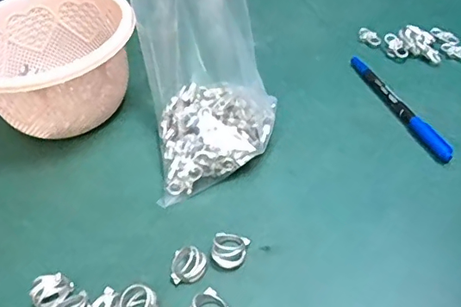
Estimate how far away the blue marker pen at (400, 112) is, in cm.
42.9
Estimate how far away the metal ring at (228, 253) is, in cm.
33.3
